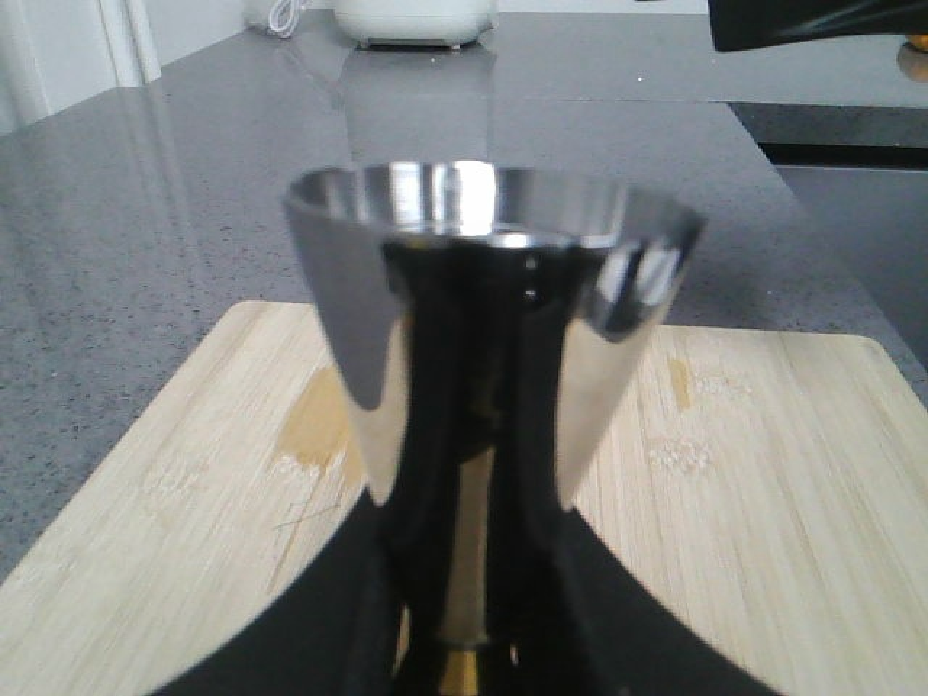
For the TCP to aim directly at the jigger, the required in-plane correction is 2 millimeters right and 53 millimeters up.
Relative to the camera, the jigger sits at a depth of 58 millimeters.
